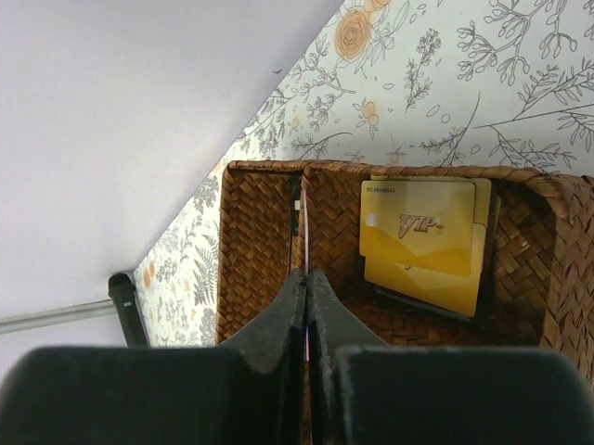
What's the camera's distance to the surface at (354, 169), in cm?
Approximately 22.1 cm.
Judging from the image, how far is the surface at (575, 26) from the surface at (354, 169), in cm?
Approximately 13.4 cm.
For this image, is the camera closer to the surface at (348, 155) or not, when compared with the surface at (143, 261)?
Yes.
I'm trying to figure out if the surface at (305, 52) or the surface at (123, 41) is closer to the camera. Which?
The surface at (123, 41).
What's nearer the camera in this picture, the surface at (98, 20) or the surface at (575, 26)?
The surface at (575, 26).
how far away is the surface at (348, 155) from the surface at (98, 20)
In cm, please.
Approximately 20.6 cm.
